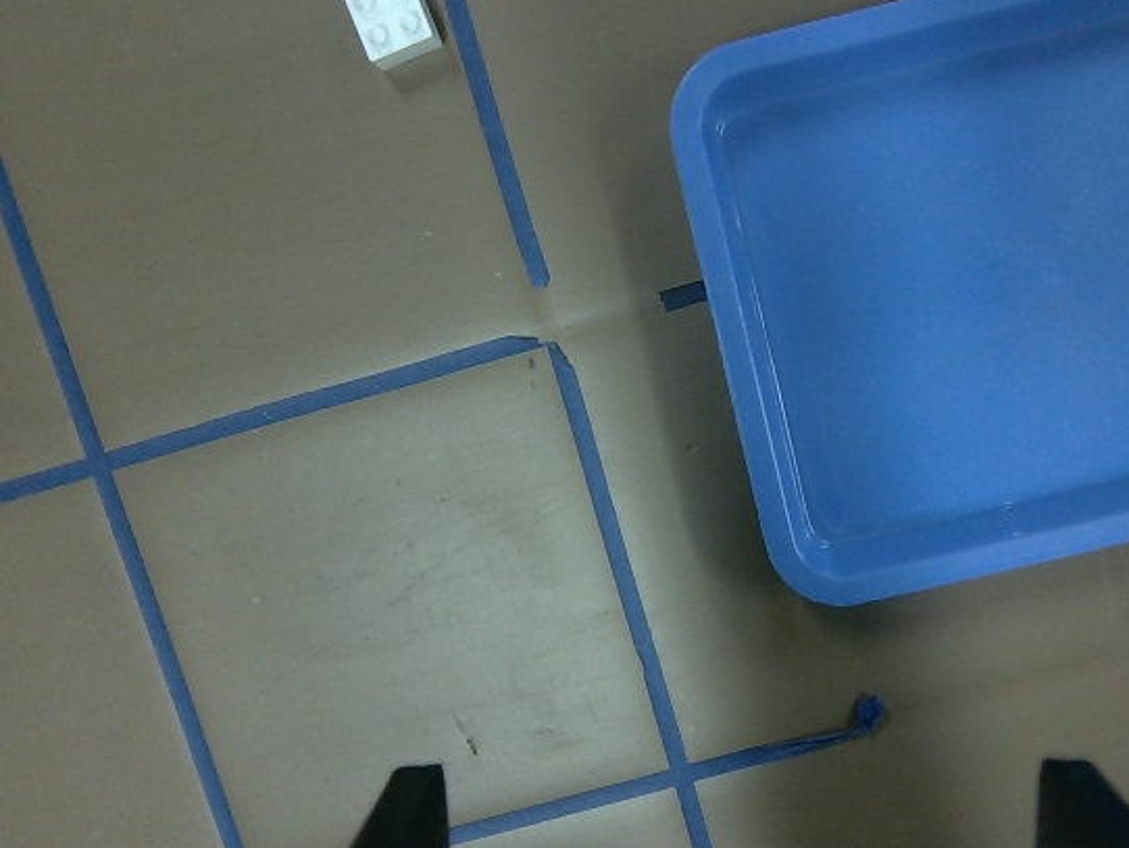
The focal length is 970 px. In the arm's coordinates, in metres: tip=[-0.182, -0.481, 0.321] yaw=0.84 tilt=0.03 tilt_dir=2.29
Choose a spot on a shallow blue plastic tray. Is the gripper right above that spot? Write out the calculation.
Shallow blue plastic tray: pixel (1011, 215)
Going straight down, the gripper lands at: (699, 488)
Offset right in the picture ≈ 0.153 m
Offset up in the picture ≈ 0.133 m
Picture right, in the arm's axes = (cos(yaw), sin(yaw)) = (cos(0.84), sin(0.84)) = (0.667, 0.745)
Picture up, in the arm's axes = (-sin(yaw), cos(yaw)) = (-0.745, 0.667)
Move = offset right * picture right + offset up * picture up = 0.153 * (0.667, 0.745) + 0.133 * (-0.745, 0.667) = (0.003, 0.203) m
Target = tip + move = (-0.182, -0.481) + (0.003, 0.203) = (-0.179, -0.278) m
Length of the move = sqrt(0.003^2 + 0.203^2) = 0.203 m
Lined up (within 0.02 m)? 0.203 >= 0.02, so no
